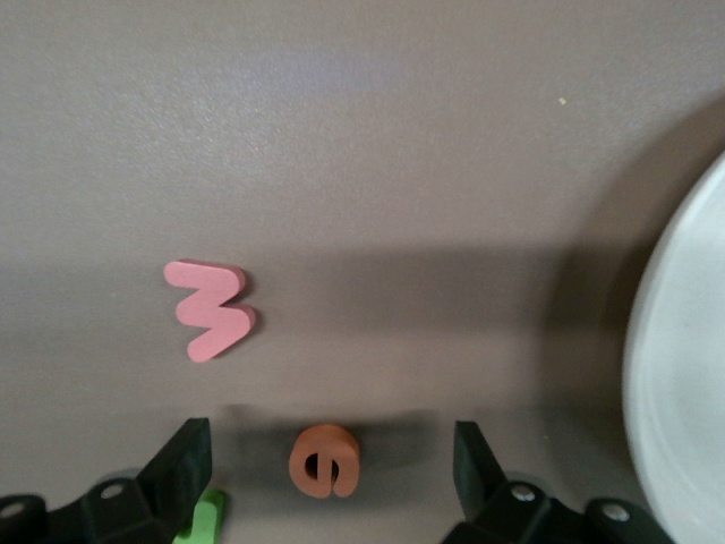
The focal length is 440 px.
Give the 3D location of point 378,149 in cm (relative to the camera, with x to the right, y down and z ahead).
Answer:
(0.5, -4.2, 14.7)

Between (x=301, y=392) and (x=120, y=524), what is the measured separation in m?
0.073

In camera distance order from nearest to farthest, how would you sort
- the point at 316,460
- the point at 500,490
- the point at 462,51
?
the point at 500,490 → the point at 462,51 → the point at 316,460

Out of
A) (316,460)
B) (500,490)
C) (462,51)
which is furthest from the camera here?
(316,460)

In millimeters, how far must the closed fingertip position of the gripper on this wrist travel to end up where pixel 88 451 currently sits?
95

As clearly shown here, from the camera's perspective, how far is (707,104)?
0.143 metres

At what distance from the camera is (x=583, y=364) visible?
15.6 cm

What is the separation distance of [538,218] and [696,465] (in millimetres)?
105

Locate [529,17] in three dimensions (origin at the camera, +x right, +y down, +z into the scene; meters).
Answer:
(0.053, -0.083, 0.140)

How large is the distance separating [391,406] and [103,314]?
0.359ft

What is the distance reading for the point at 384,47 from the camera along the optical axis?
0.467ft

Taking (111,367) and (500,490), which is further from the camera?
(111,367)

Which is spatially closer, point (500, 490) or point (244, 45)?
point (500, 490)

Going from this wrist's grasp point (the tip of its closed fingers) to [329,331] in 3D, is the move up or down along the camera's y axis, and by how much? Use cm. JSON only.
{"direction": "up", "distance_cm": 3.9}

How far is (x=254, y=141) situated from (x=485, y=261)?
0.291 ft

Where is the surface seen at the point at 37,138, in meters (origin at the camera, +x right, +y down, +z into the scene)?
(-0.112, -0.046, 0.148)

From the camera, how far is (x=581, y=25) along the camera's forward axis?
0.460ft

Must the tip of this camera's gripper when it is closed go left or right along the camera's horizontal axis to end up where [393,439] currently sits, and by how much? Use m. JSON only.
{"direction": "right", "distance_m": 0.021}

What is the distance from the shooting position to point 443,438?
0.162m

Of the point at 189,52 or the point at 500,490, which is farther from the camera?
the point at 189,52

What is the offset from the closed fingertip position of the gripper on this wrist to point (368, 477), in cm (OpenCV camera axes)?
(1.2, 1.8, 0.2)

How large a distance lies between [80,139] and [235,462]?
0.128 metres

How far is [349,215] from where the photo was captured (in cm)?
15.1

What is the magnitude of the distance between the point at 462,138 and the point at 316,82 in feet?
0.170

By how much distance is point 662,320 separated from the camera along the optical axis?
14.3 centimetres

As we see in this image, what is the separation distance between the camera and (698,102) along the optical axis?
143 millimetres

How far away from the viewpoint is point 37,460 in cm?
16.6
